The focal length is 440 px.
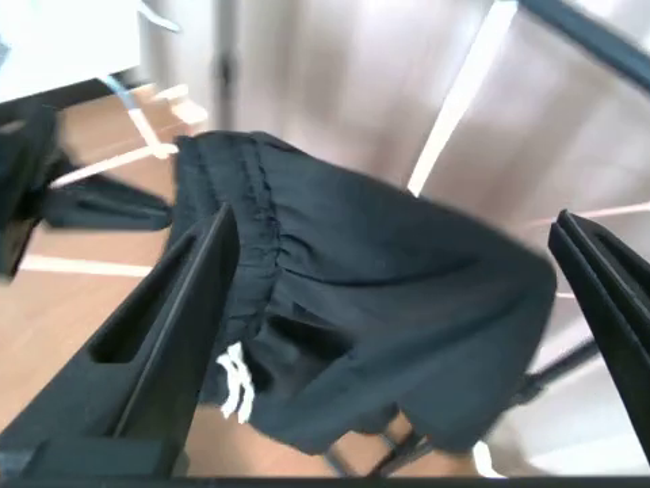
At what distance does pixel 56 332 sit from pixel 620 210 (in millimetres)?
1407

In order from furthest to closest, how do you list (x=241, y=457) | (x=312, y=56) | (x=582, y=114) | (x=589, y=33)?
(x=241, y=457)
(x=312, y=56)
(x=582, y=114)
(x=589, y=33)

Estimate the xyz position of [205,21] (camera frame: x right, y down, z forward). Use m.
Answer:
(-0.296, -0.557, 1.118)

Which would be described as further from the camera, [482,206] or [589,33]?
[482,206]

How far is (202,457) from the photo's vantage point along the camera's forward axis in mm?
1193

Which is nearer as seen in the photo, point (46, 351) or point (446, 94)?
point (446, 94)

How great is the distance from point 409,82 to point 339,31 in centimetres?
17.6

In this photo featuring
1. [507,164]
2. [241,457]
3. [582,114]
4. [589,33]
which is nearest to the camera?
[589,33]

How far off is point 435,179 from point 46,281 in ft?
3.833

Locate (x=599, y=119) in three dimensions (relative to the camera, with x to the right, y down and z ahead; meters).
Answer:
(0.389, -0.176, 0.582)

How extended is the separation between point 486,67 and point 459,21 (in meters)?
0.081

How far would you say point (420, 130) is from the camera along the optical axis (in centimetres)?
83.3

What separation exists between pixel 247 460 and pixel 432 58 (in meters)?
1.086

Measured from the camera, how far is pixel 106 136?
149.6cm

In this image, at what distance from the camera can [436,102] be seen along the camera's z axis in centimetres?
77.1

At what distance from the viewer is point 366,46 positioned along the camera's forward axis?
2.656 feet

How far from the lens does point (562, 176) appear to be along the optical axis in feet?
2.200

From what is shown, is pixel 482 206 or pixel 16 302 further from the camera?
pixel 16 302

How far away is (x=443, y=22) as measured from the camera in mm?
676

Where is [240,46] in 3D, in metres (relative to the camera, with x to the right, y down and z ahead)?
(-0.201, -0.476, 1.075)

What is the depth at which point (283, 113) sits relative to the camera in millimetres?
1110

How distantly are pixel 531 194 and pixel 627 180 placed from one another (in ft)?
0.521

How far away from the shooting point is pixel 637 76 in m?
0.300
